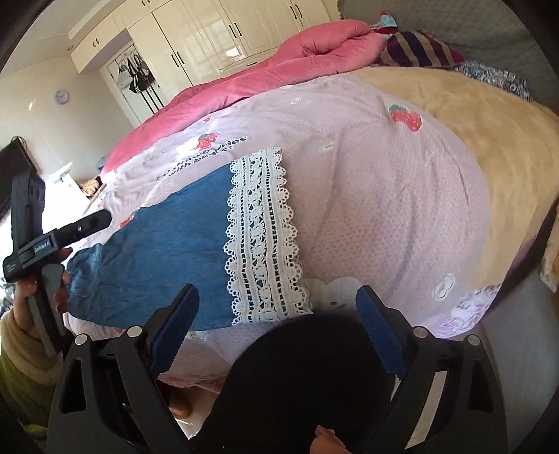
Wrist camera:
Operator: How far is the pants at <168, 251> from pixel <195, 162>?
Robot: Approximately 27.0 cm.
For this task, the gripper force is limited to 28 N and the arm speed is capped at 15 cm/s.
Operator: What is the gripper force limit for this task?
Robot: The gripper force limit for this task is 28 N.
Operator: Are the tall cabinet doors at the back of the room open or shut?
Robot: Shut
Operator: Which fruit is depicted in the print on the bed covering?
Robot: Strawberry
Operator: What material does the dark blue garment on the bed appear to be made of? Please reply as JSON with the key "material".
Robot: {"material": "denim"}
